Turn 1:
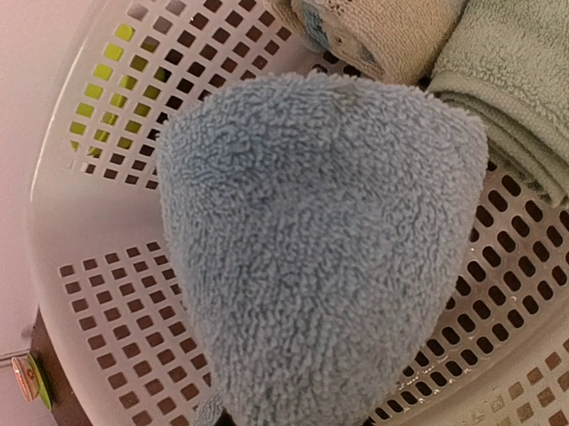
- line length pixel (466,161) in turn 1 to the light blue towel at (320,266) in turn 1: 44 millimeters
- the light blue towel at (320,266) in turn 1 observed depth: 65 millimeters
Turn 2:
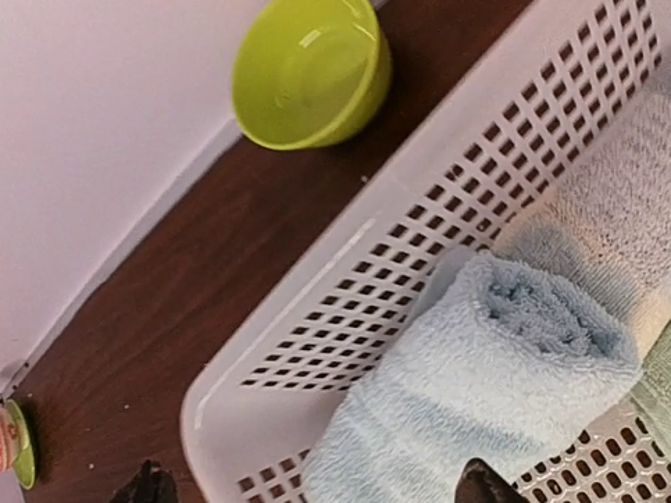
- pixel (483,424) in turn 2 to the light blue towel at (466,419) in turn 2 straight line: 7 millimeters
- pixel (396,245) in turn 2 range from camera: 187 millimeters
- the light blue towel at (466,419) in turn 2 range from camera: 169 millimeters
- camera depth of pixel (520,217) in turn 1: 109 millimeters
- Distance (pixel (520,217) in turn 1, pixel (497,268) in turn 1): 26 millimeters
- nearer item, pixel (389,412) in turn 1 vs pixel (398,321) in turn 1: pixel (398,321) in turn 1
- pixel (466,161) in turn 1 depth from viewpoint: 65 millimeters
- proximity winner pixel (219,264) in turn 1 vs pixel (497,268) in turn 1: pixel (219,264) in turn 1
